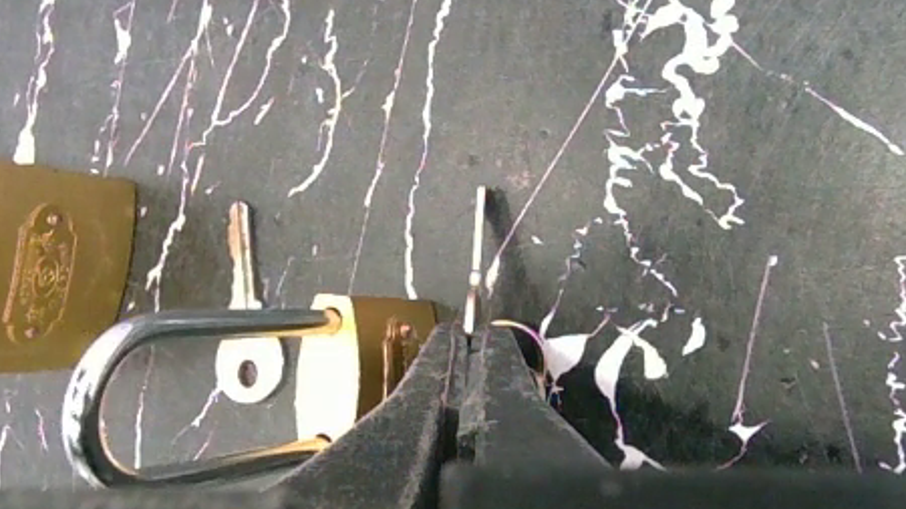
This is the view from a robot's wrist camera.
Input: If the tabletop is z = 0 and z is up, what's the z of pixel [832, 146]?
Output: It's 0 mm up.
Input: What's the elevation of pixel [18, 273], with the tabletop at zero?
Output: It's 27 mm up.
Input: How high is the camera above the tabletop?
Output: The camera is at 135 mm.
